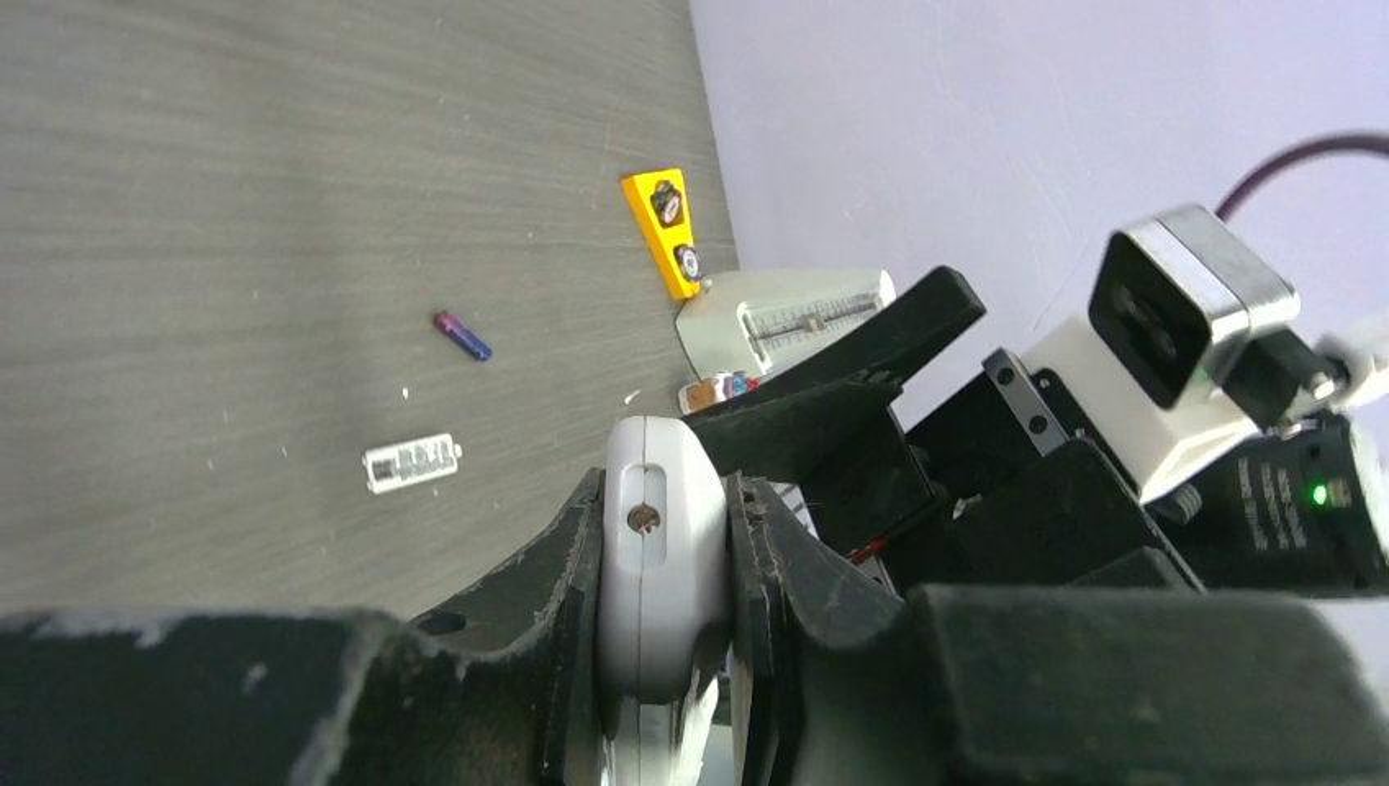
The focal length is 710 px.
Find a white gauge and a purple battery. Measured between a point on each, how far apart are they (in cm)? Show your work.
White gauge: pixel (787, 321), depth: about 68.9 cm
Purple battery: pixel (462, 336), depth: about 45.4 cm
Difference in the image plane: about 24.1 cm
Depth difference = 68.9 - 45.4 = 23.5 cm
Distance = sqrt(difference in the image plane^2 + depth difference^2) = sqrt(24.1^2 + 23.5^2) = 33.7 cm
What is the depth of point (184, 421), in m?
0.312
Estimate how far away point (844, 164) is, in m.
0.829
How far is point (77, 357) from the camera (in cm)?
28.2
